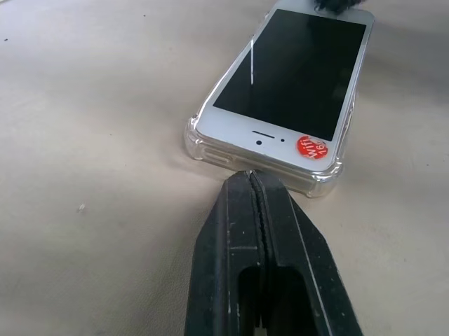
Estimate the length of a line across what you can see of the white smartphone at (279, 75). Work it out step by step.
True size ≈ 5.7 cm
Edges: (233, 63), (353, 95)
Size in the image = √((353 - 233)² + (95 - 63)²) = 124 px
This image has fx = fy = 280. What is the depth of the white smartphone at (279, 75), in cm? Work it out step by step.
Distance from the camera = focal length × true size / size in the image = 280 × 5.7 / 124 = 12.9 cm
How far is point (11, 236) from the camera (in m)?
0.09
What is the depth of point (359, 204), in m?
0.10
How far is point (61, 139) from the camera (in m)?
0.12
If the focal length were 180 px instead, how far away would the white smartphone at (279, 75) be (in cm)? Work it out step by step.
Distance from the camera = focal length × true size / size in the image = 180 × 5.7 / 124 = 8.3 cm
